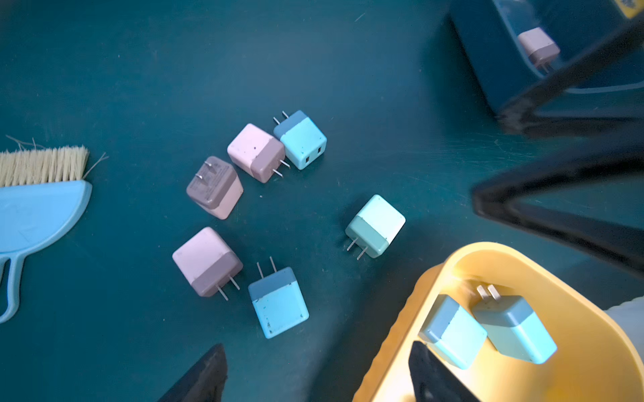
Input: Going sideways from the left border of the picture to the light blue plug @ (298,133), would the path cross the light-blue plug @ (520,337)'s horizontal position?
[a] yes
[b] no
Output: b
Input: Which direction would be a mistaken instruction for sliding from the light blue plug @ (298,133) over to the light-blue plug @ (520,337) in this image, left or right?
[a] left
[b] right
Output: a
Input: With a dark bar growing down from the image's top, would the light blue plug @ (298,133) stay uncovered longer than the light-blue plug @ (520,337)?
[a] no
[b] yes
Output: a
